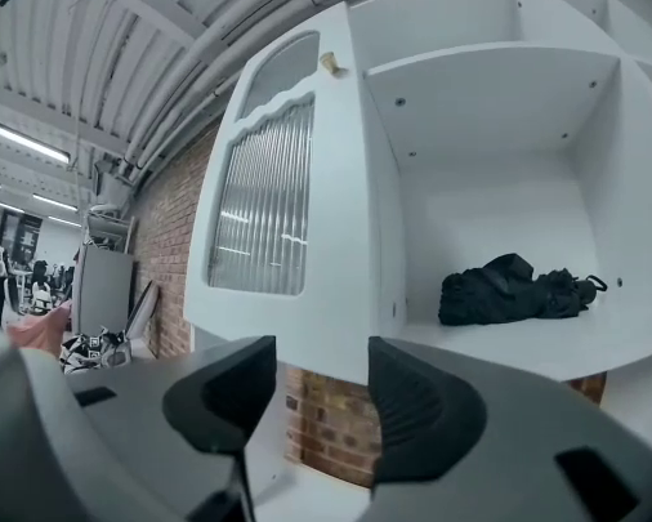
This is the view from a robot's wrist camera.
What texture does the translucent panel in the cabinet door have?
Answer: The panel has a ribbed texture with vertical ridges.
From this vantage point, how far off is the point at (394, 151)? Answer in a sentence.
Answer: The depth of the point at (394, 151) is 322 mm.
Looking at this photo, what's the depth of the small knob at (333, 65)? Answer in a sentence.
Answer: The scene depth at the small knob at (333, 65) is 172 mm.
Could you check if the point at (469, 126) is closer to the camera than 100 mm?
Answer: nope
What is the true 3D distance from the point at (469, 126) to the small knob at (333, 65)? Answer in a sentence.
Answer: The straight-line distance between the point at (469, 126) and the small knob at (333, 65) is 236 mm.
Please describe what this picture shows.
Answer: The picture shows a wide-angle view, past two dark gripper fingers, of a white cabinet with an open door in an indoor space with brickwork and exposed ceiling pipes.
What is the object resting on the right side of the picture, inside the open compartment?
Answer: It is a bundled black fabric item with a small loop at one end.
